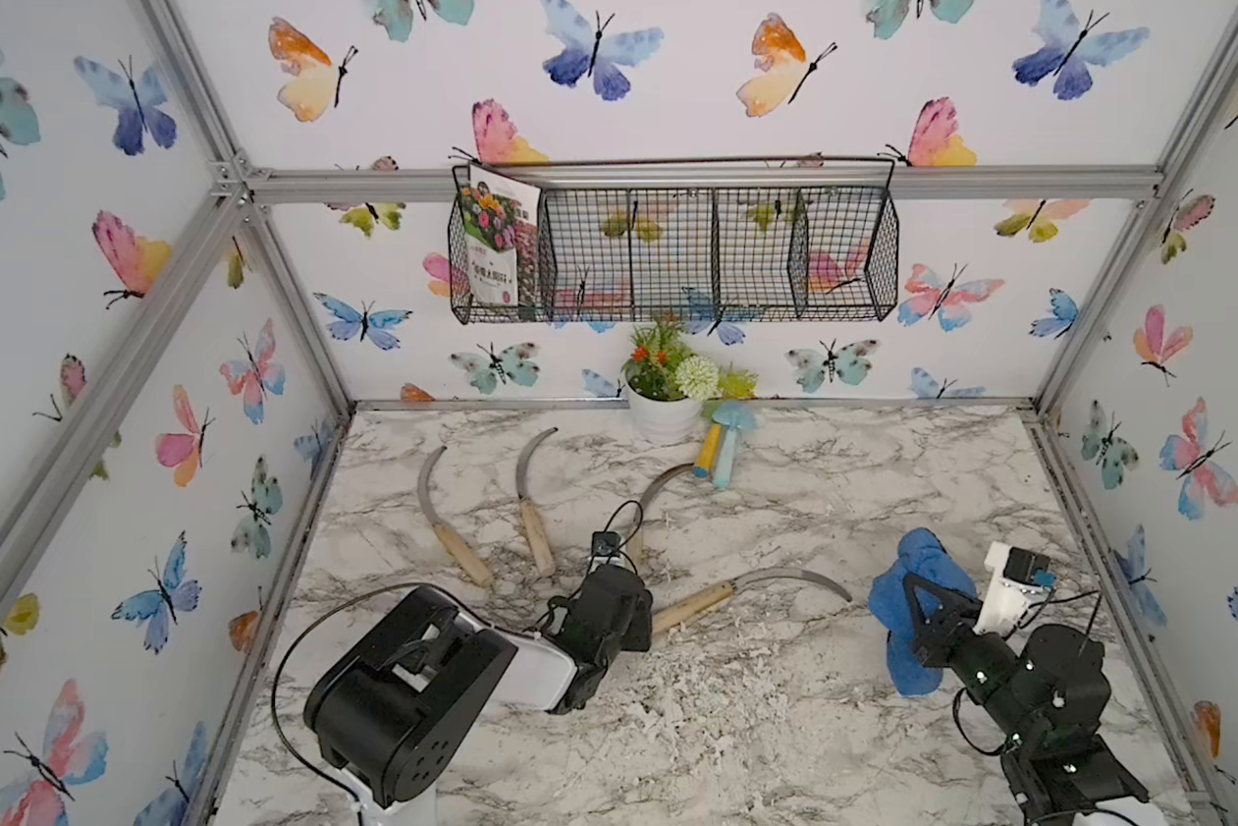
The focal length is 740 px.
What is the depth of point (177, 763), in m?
0.862
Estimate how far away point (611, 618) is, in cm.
78.0
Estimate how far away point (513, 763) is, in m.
0.867
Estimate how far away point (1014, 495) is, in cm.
111.8
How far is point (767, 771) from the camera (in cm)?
86.1
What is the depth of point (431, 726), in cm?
49.0
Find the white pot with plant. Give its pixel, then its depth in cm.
(672, 386), 107.1 cm
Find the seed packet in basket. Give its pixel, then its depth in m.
(497, 212), 0.895 m
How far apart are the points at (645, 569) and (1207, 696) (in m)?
0.726
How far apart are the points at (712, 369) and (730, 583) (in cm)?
30.3
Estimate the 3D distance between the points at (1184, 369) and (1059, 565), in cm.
29.9
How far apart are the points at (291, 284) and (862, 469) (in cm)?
88.8
